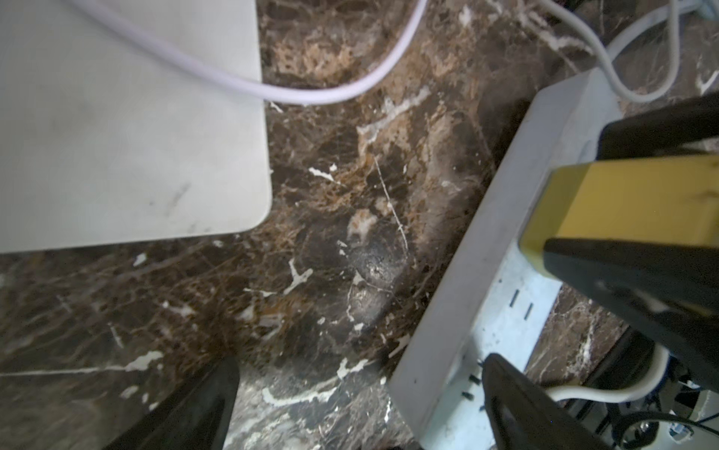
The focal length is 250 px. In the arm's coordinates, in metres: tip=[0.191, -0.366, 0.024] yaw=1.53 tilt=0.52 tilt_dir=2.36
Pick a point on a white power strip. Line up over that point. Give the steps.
White power strip: at (493, 300)
Going straight down, the gripper lands at: (340, 339)
Error right in the image: about 0.053 m
Error up in the image: about 0.021 m
Image right, in the arm's axes = (cos(yaw), sin(yaw)) = (cos(1.53), sin(1.53)) = (0.041, 0.999)
Image up, in the arm's axes = (-sin(yaw), cos(yaw)) = (-0.999, 0.041)
Move = error right * image right + error up * image up = 0.053 * (0.041, 0.999) + 0.021 * (-0.999, 0.041) = (-0.019, 0.054) m
Goal = tip + move = (0.191, -0.366) + (-0.019, 0.054) = (0.172, -0.312) m
Distance to move = sqrt((-0.019)^2 + 0.054^2) = 0.057 m
Already lined up (within 0.02 m)? 0.057 >= 0.02, so no
